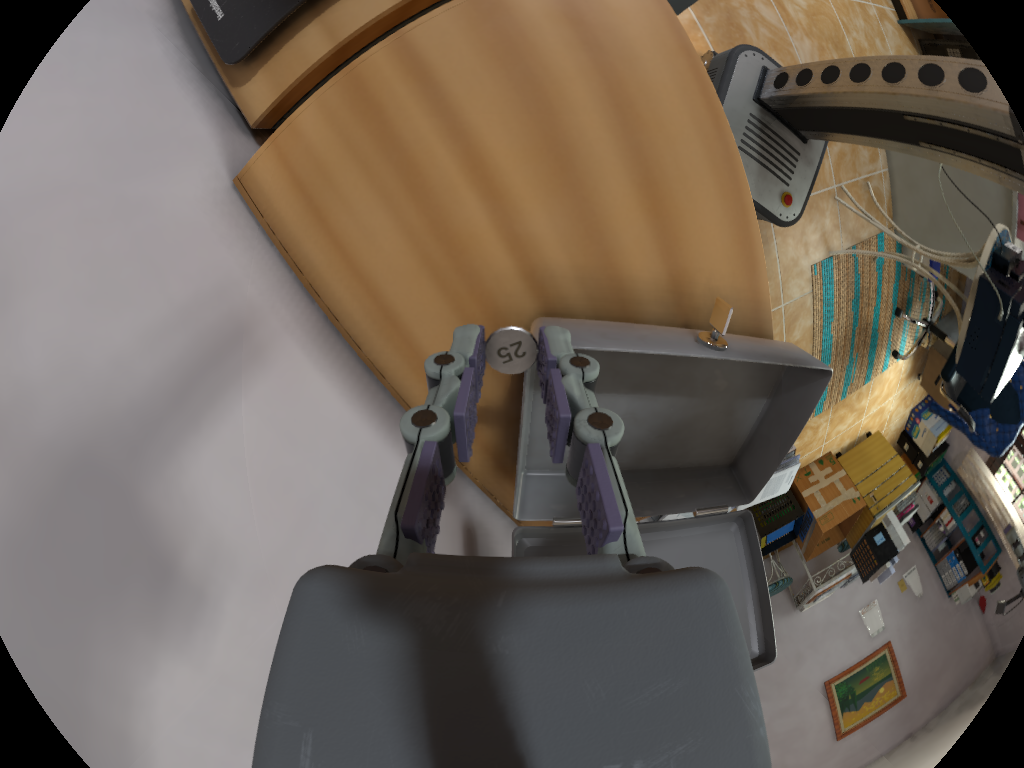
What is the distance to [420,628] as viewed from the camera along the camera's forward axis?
38mm

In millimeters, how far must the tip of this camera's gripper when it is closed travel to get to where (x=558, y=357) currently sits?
22

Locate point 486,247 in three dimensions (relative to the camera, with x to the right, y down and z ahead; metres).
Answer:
(-0.016, -0.084, 0.200)

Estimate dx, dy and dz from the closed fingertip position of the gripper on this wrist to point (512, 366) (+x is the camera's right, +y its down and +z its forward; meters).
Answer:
(0.000, -0.002, 0.019)

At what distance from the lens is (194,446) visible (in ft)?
0.344

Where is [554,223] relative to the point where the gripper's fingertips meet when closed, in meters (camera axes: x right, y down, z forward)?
(0.026, -0.091, 0.052)

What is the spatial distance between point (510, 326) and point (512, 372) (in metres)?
0.023

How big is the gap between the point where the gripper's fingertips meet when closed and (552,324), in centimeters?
8.2

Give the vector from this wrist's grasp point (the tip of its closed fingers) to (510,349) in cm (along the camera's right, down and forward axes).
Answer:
(0.0, -0.9, 1.3)

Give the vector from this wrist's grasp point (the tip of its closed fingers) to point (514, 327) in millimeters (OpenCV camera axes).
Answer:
(1, -19, 8)

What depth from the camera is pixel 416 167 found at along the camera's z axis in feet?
0.557

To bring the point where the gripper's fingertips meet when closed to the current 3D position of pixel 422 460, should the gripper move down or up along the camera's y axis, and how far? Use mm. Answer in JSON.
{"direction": "down", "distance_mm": 26}

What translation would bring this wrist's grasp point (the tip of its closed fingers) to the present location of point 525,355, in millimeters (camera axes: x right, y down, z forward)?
(6, -7, 15)

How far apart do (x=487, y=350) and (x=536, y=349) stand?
0.022m

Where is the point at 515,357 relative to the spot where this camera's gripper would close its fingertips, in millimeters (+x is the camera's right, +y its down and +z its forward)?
(2, -6, 16)

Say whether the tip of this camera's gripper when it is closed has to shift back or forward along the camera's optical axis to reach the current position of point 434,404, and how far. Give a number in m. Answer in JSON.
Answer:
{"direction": "back", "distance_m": 0.035}

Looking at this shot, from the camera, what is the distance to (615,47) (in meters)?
0.124

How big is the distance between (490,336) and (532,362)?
2.3 centimetres

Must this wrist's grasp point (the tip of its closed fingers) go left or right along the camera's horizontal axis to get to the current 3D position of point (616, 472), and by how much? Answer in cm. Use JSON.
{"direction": "right", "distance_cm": 2.7}

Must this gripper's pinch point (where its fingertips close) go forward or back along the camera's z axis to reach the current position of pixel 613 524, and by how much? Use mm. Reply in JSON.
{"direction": "back", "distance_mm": 70}
